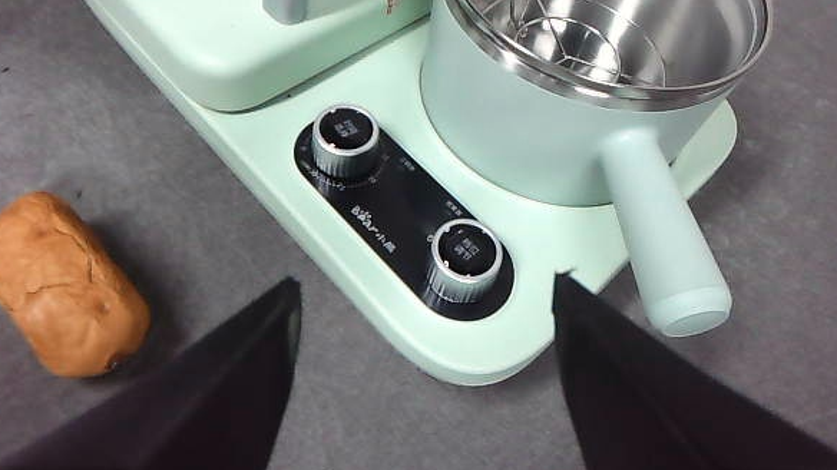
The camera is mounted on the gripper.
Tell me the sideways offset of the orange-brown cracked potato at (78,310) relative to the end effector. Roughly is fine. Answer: Left 6 in.
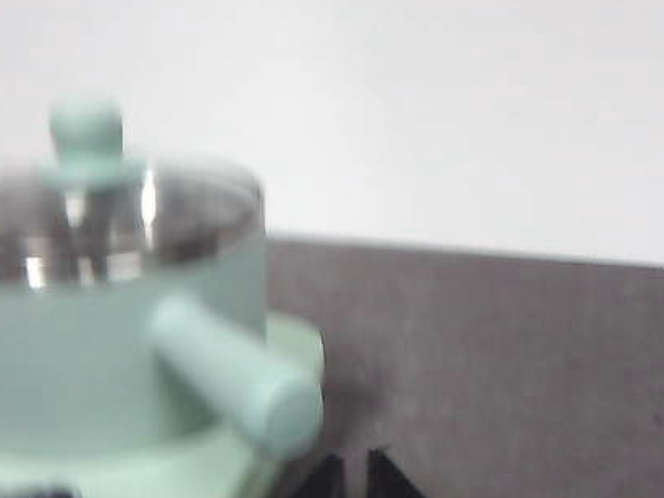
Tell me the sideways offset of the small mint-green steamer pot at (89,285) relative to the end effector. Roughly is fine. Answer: Left 4 in.
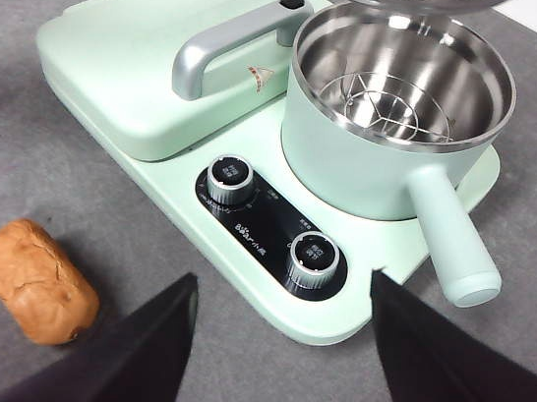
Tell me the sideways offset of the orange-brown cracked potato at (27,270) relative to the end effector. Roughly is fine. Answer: Left 7 in.
